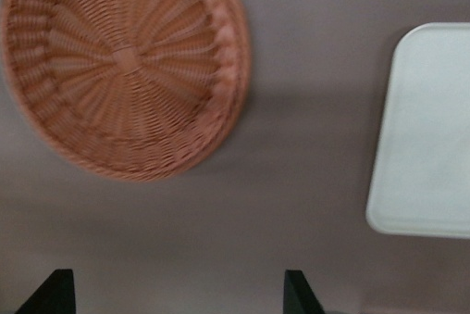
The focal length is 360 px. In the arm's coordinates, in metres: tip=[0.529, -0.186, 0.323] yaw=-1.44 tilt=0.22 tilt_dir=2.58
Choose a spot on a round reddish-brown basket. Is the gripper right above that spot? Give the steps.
Round reddish-brown basket: pixel (125, 40)
Where the gripper would land: (229, 129)
Offset right in the picture: about -0.131 m
Offset up in the picture: about 0.099 m
Picture right, in the arm's axes = (cos(yaw), sin(yaw)) = (cos(-1.44), sin(-1.44)) = (0.130, -0.991)
Picture up, in the arm's axes = (-sin(yaw), cos(yaw)) = (0.991, 0.130)
Move = offset right * picture right + offset up * picture up = -0.131 * (0.130, -0.991) + 0.099 * (0.991, 0.130) = (0.081, 0.143) m
Goal = tip + move = (0.529, -0.186) + (0.081, 0.143) = (0.610, -0.043) m
Length of the move = sqrt(0.081^2 + 0.143^2) = 0.164 m
Lined up (within 0.02 m)? 0.164 >= 0.02, so no
